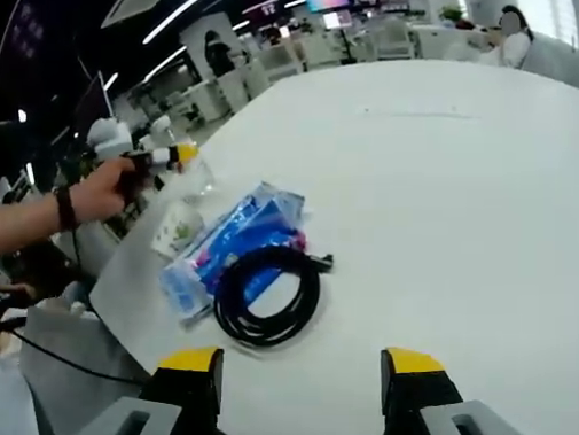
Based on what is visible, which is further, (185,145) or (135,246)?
(135,246)

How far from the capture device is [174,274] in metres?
0.306

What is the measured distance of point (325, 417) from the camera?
14.5 cm

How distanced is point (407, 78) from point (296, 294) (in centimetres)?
70.6

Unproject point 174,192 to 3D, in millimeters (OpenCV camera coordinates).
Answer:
(-282, -66, 552)

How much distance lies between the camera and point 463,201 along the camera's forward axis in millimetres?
239

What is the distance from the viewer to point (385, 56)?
2373 millimetres

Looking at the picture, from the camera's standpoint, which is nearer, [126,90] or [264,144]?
[264,144]

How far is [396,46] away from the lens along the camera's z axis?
219.5cm

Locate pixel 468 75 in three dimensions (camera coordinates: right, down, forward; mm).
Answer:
(557, -468, 515)

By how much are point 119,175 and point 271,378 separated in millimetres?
340

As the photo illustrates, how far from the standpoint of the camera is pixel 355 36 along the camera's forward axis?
2.547 meters

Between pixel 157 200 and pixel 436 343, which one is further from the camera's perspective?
pixel 157 200

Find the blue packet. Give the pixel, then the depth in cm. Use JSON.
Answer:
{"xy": [233, 241], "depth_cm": 27.9}

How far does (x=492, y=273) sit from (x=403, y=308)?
101 millimetres

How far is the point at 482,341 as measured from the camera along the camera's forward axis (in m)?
0.135

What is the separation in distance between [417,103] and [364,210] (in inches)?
14.00

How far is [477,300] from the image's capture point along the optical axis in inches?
6.33
